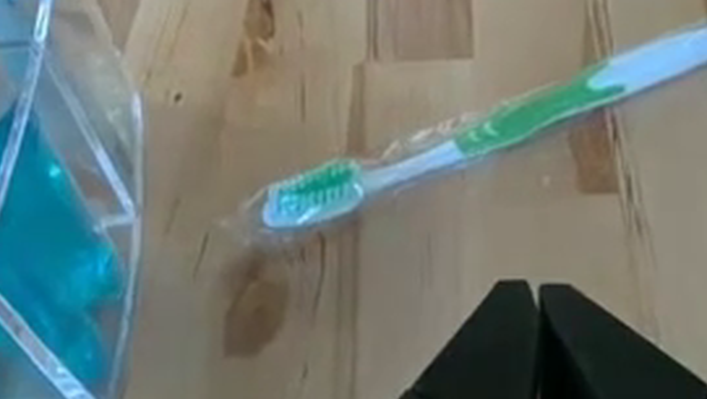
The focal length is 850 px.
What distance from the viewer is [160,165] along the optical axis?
29.7 cm

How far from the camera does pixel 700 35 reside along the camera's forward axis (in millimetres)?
290

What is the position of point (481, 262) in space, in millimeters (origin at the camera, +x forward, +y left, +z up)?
(256, -39, -19)

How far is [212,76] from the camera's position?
32.0cm

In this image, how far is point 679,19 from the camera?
30.6 cm

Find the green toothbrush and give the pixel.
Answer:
[510,123]

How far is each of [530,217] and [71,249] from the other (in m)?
0.135

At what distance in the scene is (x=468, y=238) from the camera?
0.262 meters

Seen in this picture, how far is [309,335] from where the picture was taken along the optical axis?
0.819ft

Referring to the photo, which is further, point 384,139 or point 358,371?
point 384,139

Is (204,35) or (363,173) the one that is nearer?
(363,173)

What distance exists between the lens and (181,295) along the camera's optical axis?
0.867ft

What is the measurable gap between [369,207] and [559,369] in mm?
189

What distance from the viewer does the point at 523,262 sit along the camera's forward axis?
25.3 centimetres

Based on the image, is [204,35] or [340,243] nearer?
[340,243]

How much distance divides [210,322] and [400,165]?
0.077 metres

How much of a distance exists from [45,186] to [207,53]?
0.115 m

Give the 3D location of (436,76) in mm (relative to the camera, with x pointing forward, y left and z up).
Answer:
(305, -31, 45)
